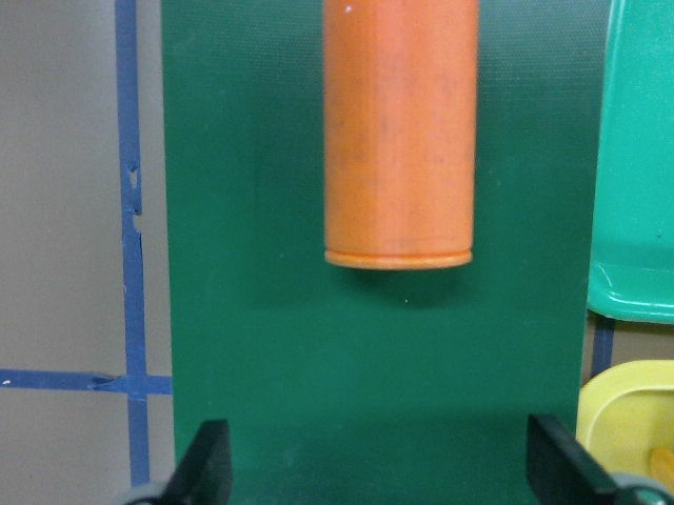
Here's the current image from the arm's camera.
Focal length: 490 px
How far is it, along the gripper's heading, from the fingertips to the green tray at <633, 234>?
About 0.083 metres

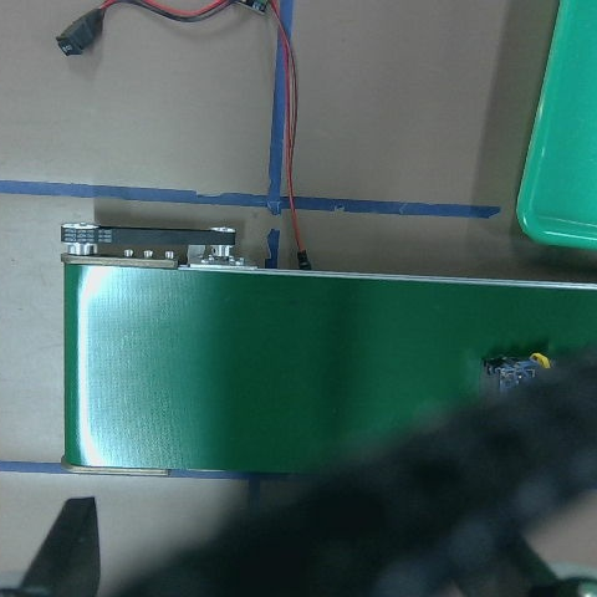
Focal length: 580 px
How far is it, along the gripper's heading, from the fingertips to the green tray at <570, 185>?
About 0.321 metres

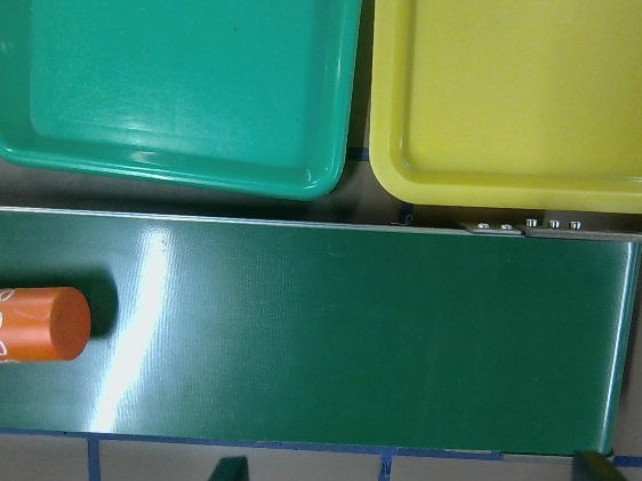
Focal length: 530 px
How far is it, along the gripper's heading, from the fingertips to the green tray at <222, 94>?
About 0.238 metres

